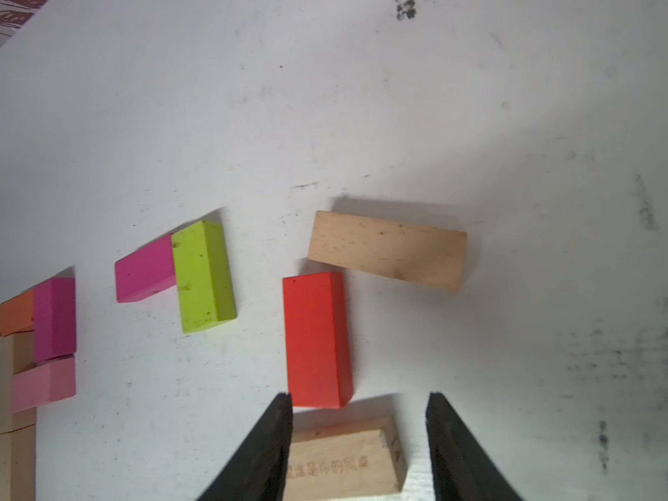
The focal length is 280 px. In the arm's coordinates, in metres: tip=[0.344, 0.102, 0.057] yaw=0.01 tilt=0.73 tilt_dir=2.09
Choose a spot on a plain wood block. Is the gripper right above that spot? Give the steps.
Plain wood block: at (386, 251)
Spot straight below the gripper: (397, 374)
Error right in the image ≈ 0.001 m
Error up in the image ≈ 0.054 m
Image right, in the arm's axes = (cos(yaw), sin(yaw)) = (cos(0.01), sin(0.01)) = (1.000, 0.010)
Image up, in the arm's axes = (-sin(yaw), cos(yaw)) = (-0.010, 1.000)
Move = error right × image right + error up × image up = 0.001 × (1.000, 0.010) + 0.054 × (-0.010, 1.000) = (0.000, 0.054) m
Goal = tip + move = (0.344, 0.102) + (0.000, 0.054) = (0.344, 0.156) m
Distance to move = √(0.000² + 0.054²) = 0.054 m
Lined up (within 0.02 m)? 0.054 ≥ 0.02, so no
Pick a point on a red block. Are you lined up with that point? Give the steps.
Red block: at (315, 341)
Spot straight below the gripper: (397, 374)
Error right in the image ≈ -0.037 m
Error up in the image ≈ 0.013 m
Image right, in the arm's axes = (cos(yaw), sin(yaw)) = (cos(0.01), sin(0.01)) = (1.000, 0.010)
Image up, in the arm's axes = (-sin(yaw), cos(yaw)) = (-0.010, 1.000)
Move = error right × image right + error up × image up = -0.037 × (1.000, 0.010) + 0.013 × (-0.010, 1.000) = (-0.037, 0.013) m
Goal = tip + move = (0.344, 0.102) + (-0.037, 0.013) = (0.307, 0.115) m
Distance to move = √((-0.037)² + 0.013²) = 0.039 m
Lined up (within 0.02 m)? 0.039 ≥ 0.02, so no
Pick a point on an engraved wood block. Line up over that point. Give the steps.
Engraved wood block: at (345, 462)
Spot straight below the gripper: (397, 374)
Error right in the image ≈ -0.021 m
Error up in the image ≈ -0.035 m
Image right, in the arm's axes = (cos(yaw), sin(yaw)) = (cos(0.01), sin(0.01)) = (1.000, 0.010)
Image up, in the arm's axes = (-sin(yaw), cos(yaw)) = (-0.010, 1.000)
Move = error right × image right + error up × image up = -0.021 × (1.000, 0.010) + (-0.035) × (-0.010, 1.000) = (-0.021, -0.035) m
Goal = tip + move = (0.344, 0.102) + (-0.021, -0.035) = (0.323, 0.067) m
Distance to move = √((-0.021)² + (-0.035)²) = 0.041 m
Lined up before moving (within 0.02 m)? 0.041 ≥ 0.02, so no
